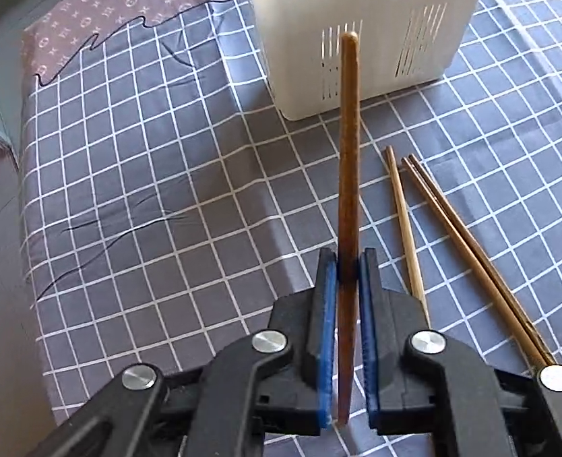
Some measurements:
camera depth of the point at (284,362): 8.3 cm.
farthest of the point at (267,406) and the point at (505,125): The point at (505,125).
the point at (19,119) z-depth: 121.1 cm.
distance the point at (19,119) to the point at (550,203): 151.2 cm.
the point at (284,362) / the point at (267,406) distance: 1.1 cm.
